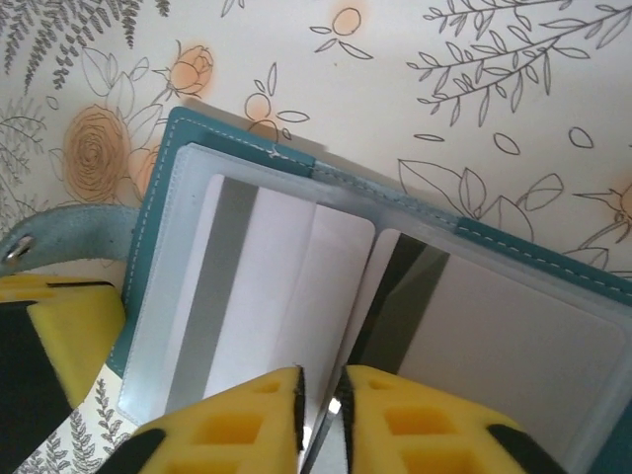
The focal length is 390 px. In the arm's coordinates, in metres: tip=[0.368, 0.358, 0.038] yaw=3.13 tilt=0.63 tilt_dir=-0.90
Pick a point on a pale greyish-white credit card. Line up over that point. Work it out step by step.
Pale greyish-white credit card: at (277, 262)
Spot straight below the gripper: (337, 373)
Offset right in the picture ≈ -0.015 m
Offset up in the picture ≈ 0.029 m
Picture right, in the arm's axes = (cos(yaw), sin(yaw)) = (cos(3.13), sin(3.13)) = (-1.000, 0.012)
Picture up, in the arm's axes = (-sin(yaw), cos(yaw)) = (-0.012, -1.000)
Move = offset right · picture right + offset up · picture up = -0.015 · (-1.000, 0.012) + 0.029 · (-0.012, -1.000) = (0.015, -0.029) m
Target = tip + move = (0.368, 0.358) + (0.015, -0.029) = (0.383, 0.329) m
Length of the move = √(0.015² + (-0.029)²) = 0.033 m
Lined up before moving (within 0.02 m)? 0.033 ≥ 0.02, so no
